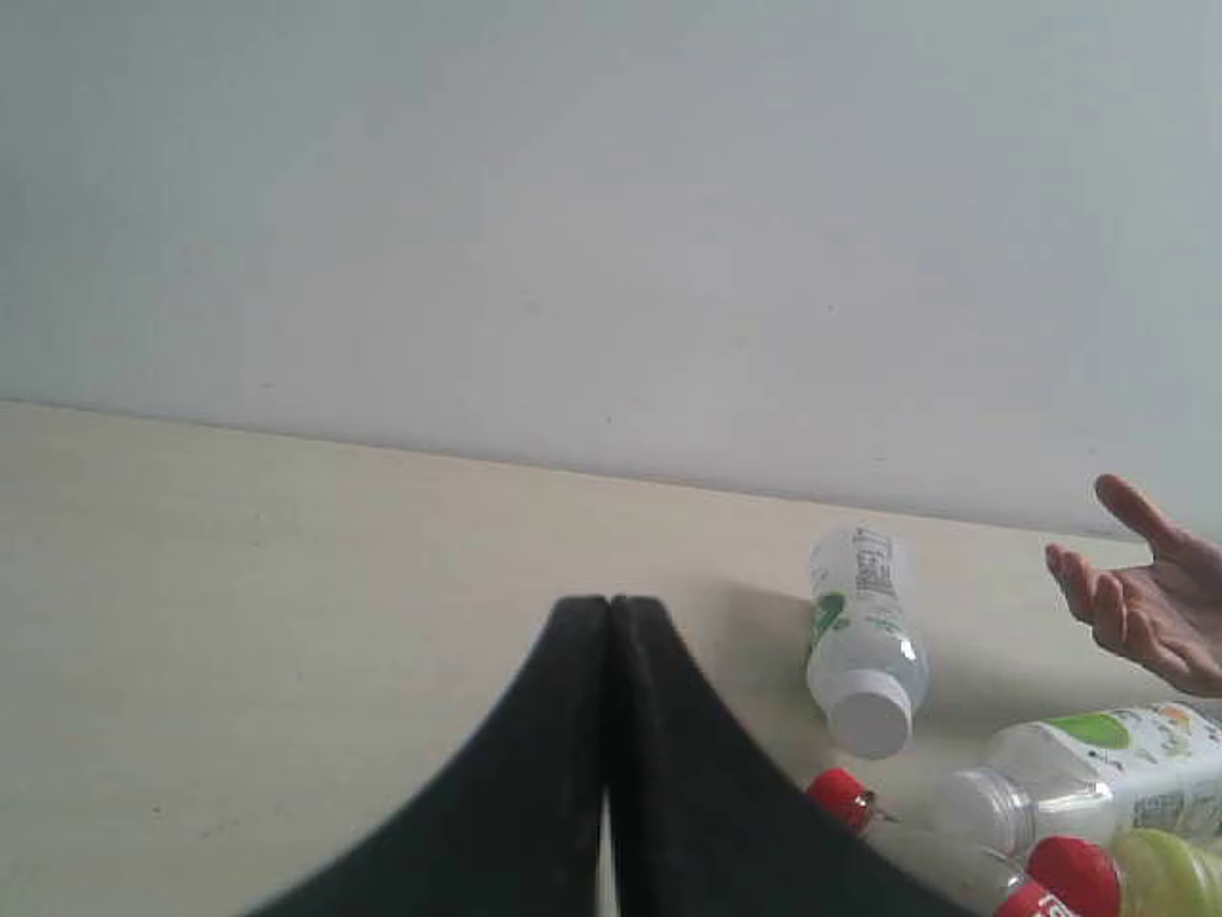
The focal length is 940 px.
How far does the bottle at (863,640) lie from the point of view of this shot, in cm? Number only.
46.9
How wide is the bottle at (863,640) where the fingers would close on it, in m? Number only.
0.055
